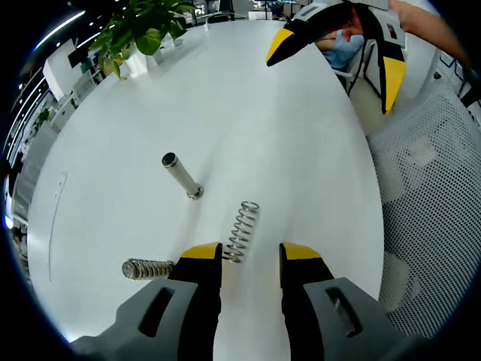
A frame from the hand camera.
Measure the width of the spring at (243, 229) from the image. [centimetres] Number only. 1.5
What's the depth to the spring at (243, 229) in centimetres? Number only. 12.8
